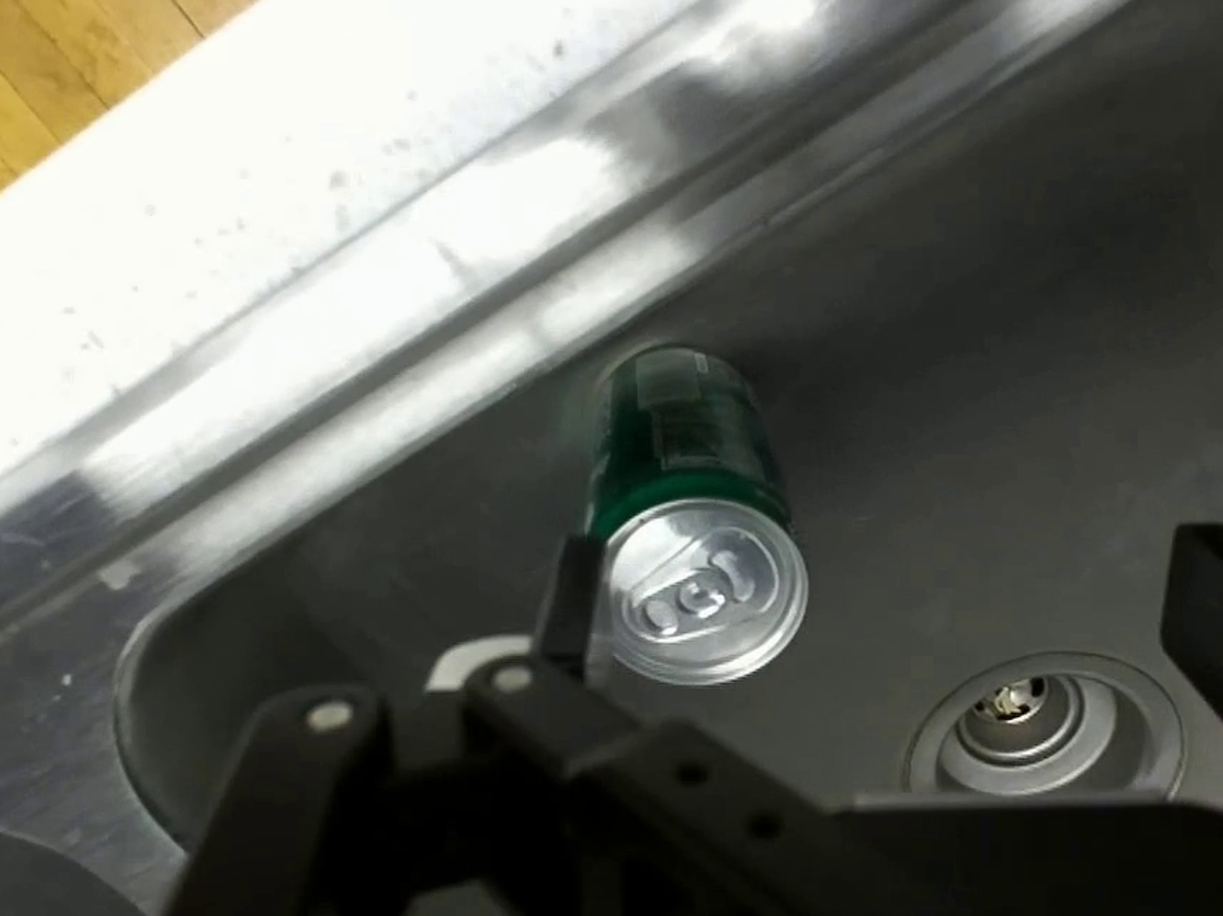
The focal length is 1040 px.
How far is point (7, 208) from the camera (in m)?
0.19
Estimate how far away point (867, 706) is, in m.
0.41
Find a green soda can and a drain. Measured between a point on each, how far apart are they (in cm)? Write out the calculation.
Green soda can: pixel (705, 578), depth ≈ 25.4 cm
Drain: pixel (1058, 720), depth ≈ 42.1 cm
Gap in the image plane ≈ 16.3 cm
Depth gap = 42.1 - 25.4 = 16.7 cm
Distance = √(gap in the image plane² + depth gap²) = √(16.3² + 16.7²) = 23.3 cm
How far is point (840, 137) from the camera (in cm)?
19.4
